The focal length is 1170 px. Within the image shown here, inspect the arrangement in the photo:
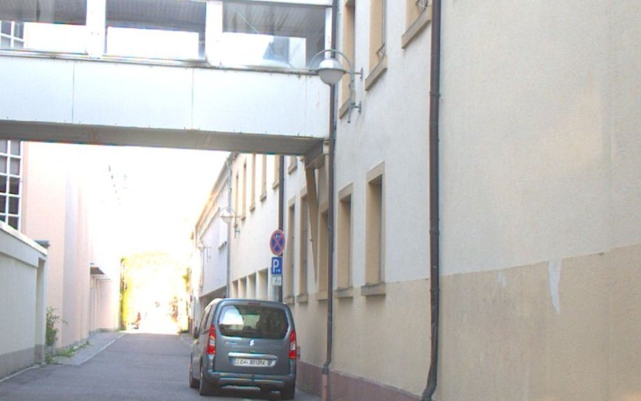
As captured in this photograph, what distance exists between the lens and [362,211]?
18264mm

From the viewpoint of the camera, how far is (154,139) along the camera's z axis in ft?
69.6

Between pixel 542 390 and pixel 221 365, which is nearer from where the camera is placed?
pixel 542 390

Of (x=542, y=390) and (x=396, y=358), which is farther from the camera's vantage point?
(x=396, y=358)

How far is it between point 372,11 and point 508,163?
7834 millimetres

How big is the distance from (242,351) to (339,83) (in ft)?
18.5

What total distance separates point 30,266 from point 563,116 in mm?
19813

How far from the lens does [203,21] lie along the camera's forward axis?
2279 centimetres

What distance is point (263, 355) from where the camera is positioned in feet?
70.3

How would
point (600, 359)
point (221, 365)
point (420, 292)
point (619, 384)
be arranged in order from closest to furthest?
point (619, 384) → point (600, 359) → point (420, 292) → point (221, 365)

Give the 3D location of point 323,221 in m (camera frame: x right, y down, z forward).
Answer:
(0.06, 0.39, 22.63)

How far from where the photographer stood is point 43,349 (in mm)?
31055

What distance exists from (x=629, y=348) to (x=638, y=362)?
0.66ft

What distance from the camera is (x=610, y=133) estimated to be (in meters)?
8.28

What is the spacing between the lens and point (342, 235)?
20.0 m

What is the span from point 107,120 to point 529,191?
460 inches

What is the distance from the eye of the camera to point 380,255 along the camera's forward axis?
17305 mm

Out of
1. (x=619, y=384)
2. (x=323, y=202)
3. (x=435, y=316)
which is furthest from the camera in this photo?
(x=323, y=202)

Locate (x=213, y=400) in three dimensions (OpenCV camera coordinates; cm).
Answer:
(-196, 348, 2115)

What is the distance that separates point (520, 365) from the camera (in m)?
10.1

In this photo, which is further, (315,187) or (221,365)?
(315,187)

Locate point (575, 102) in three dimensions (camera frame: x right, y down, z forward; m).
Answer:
(1.92, -0.70, 9.00)

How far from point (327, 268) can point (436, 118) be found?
9.84 meters
